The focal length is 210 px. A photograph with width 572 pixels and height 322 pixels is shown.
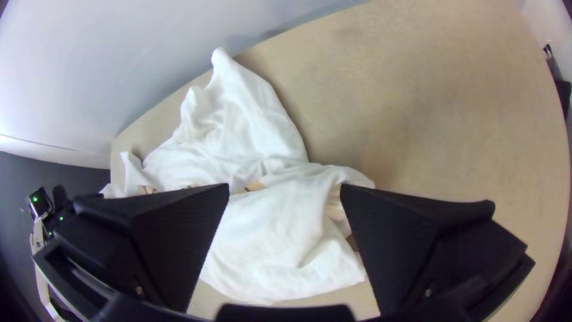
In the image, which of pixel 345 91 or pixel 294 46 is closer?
pixel 345 91

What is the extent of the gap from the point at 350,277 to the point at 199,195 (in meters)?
0.152

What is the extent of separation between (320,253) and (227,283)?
0.133 m

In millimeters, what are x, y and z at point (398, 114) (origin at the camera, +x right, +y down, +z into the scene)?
(115, -23, 187)

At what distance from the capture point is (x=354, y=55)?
0.217 meters

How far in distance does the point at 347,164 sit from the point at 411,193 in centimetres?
7.5

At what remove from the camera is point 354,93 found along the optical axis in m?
0.212

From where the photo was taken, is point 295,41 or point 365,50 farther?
point 295,41

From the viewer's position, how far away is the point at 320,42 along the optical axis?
24.0cm

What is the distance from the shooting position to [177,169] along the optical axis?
1.048 feet

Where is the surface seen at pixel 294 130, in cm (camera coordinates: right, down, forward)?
(0.9, -0.7, 22.9)

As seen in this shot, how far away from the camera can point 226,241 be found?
182 mm

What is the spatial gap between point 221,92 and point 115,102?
15.23 inches

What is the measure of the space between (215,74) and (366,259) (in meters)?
0.291

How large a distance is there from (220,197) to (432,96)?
0.696 feet

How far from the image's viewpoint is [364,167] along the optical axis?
0.196 meters

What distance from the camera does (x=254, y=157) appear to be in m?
0.239

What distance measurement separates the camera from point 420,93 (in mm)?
178

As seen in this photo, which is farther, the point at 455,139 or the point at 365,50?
the point at 365,50

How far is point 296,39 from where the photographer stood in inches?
10.15

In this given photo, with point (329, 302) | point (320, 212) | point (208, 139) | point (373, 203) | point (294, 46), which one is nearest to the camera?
point (373, 203)

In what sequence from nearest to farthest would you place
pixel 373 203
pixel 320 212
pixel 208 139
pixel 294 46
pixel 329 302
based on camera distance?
pixel 373 203
pixel 320 212
pixel 329 302
pixel 294 46
pixel 208 139

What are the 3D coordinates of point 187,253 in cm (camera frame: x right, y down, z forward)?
(-3.9, 4.6, 6.5)
